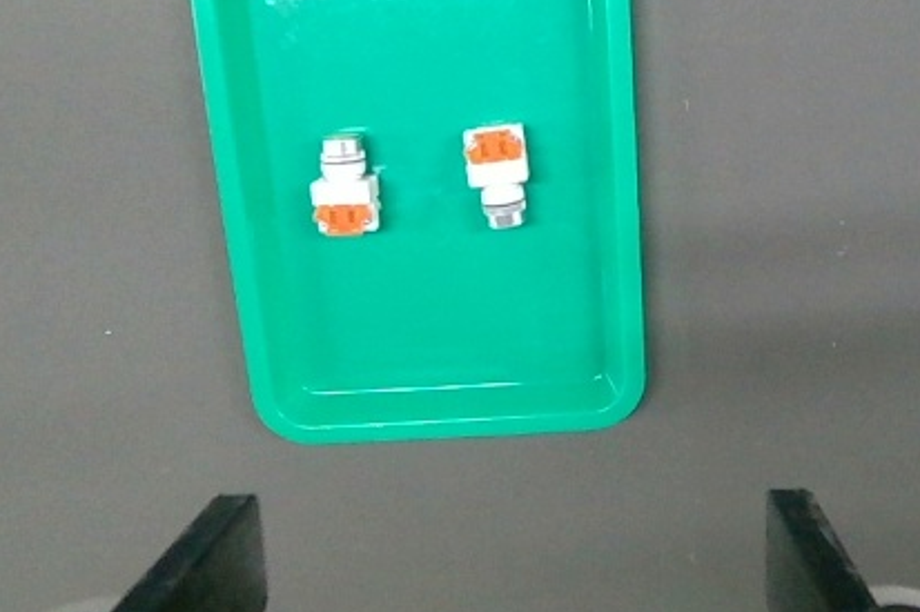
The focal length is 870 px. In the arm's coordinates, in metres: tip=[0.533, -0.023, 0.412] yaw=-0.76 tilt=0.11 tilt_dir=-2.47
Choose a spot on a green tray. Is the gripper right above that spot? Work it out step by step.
Green tray: at (404, 36)
Where the gripper would land: (566, 194)
Gap right in the image ≈ -0.101 m
Gap up in the image ≈ 0.104 m
Image right, in the arm's axes = (cos(yaw), sin(yaw)) = (cos(-0.76), sin(-0.76)) = (0.725, -0.689)
Image up, in the arm's axes = (-sin(yaw), cos(yaw)) = (0.689, 0.725)
Move = gap right × image right + gap up × image up = -0.101 × (0.725, -0.689) + 0.104 × (0.689, 0.725) = (-0.002, 0.145) m
New position = tip + move = (0.533, -0.023) + (-0.002, 0.145) = (0.531, 0.122) m
Distance to move = √((-0.002)² + 0.145²) = 0.145 m
Lined up (within 0.02 m)? 0.145 ≥ 0.02, so no
